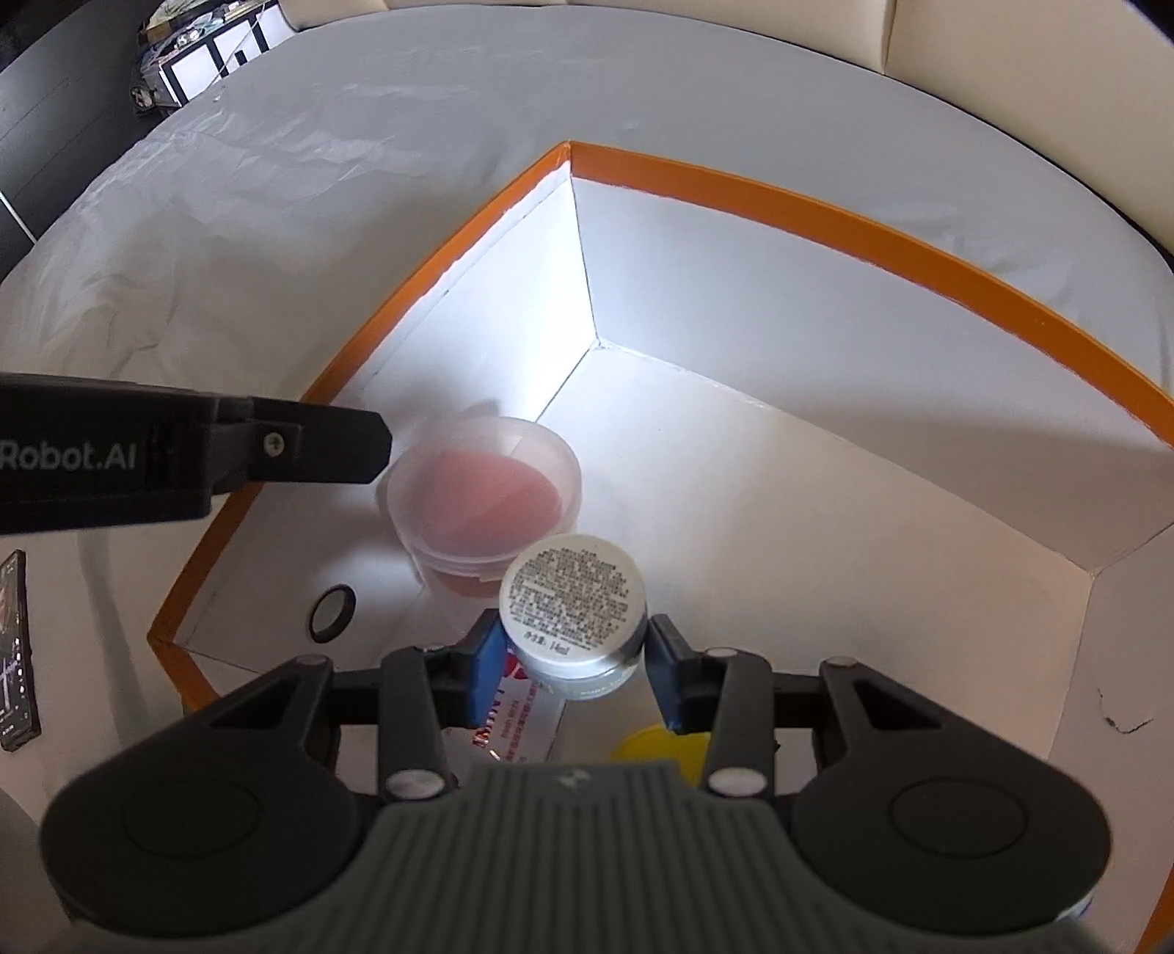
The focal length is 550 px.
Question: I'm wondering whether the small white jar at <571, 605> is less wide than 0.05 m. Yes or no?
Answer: Yes.

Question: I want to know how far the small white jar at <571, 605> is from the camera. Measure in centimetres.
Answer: Roughly 12.0 cm from the viewpoint.

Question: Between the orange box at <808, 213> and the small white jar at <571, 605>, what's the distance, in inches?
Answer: About 5.0 in apart.

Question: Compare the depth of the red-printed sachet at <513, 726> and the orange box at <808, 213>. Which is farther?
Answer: The farther one is the red-printed sachet.

